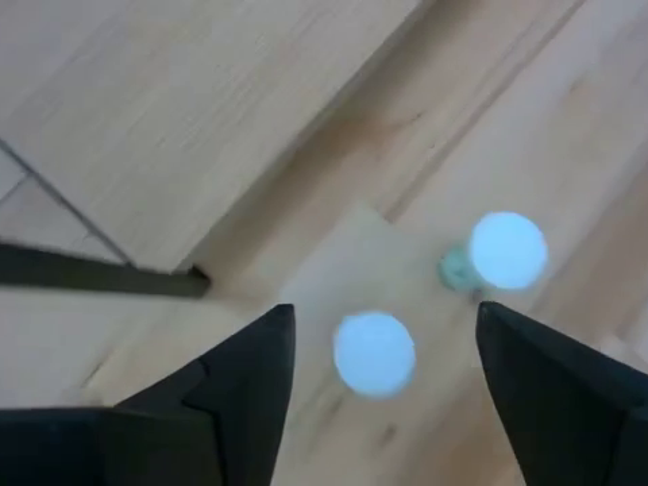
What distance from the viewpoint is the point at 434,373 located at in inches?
7.65

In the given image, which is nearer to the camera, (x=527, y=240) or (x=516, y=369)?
(x=516, y=369)

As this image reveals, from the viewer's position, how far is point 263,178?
0.546 feet

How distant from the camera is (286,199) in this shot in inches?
8.24

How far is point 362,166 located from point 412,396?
0.109 m

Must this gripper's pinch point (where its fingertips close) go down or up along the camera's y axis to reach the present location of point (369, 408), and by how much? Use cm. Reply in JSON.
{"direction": "down", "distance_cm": 5.4}

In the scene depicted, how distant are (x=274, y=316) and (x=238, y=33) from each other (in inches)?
4.98

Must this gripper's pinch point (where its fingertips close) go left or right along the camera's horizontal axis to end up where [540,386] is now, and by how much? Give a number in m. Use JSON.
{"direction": "right", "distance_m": 0.023}

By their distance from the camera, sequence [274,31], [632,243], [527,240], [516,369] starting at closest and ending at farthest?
[516,369], [527,240], [274,31], [632,243]

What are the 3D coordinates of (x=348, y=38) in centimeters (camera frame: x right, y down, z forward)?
(1.0, -8.0, 17.2)

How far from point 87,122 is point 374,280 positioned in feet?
0.438

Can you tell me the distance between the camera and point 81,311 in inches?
8.08

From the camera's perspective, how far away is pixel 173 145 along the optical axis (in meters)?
0.167

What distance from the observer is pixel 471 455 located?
188mm

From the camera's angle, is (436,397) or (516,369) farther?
(436,397)

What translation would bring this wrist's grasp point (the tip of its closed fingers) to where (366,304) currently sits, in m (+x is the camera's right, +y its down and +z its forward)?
(0.004, 0.008, 0.092)

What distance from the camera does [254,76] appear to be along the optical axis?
0.170m

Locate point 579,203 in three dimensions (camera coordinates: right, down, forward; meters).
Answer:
(0.122, -0.019, 0.202)

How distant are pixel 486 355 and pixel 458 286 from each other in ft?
0.330

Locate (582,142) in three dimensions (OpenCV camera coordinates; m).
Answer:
(0.126, -0.049, 0.207)

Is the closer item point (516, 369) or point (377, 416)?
point (516, 369)

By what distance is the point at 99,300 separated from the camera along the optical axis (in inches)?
8.10

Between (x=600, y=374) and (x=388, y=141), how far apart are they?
0.534 feet

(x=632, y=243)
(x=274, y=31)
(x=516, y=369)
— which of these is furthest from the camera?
(x=632, y=243)

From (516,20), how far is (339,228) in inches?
5.54

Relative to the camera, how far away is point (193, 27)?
6.85 inches

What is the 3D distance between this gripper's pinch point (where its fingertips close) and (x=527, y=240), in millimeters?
64
